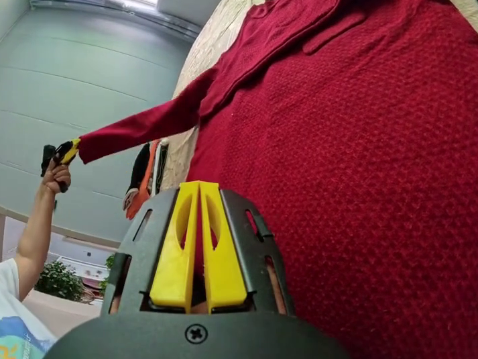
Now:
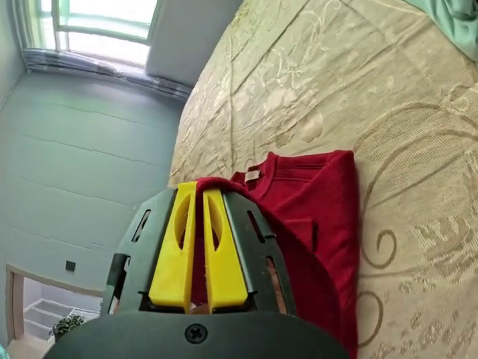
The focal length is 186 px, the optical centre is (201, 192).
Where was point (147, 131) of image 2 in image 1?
[152, 69]
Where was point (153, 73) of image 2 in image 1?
[164, 10]
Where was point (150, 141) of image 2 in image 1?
[155, 80]
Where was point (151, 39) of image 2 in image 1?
out of view
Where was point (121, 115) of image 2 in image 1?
[125, 51]
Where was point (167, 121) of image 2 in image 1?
[174, 60]
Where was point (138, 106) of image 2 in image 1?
[145, 43]
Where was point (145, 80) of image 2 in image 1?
[155, 17]
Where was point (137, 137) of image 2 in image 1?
[140, 73]
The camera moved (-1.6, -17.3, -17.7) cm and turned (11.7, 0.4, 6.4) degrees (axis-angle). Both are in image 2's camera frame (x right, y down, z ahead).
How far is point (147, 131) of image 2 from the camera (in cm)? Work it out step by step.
Match in image 1: (152, 69)
Lens distortion: too large to triangulate
Estimated depth ≈ 231.7 cm
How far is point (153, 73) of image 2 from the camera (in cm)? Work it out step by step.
Match in image 1: (164, 10)
Lens distortion: too large to triangulate
Estimated depth ≈ 219.5 cm
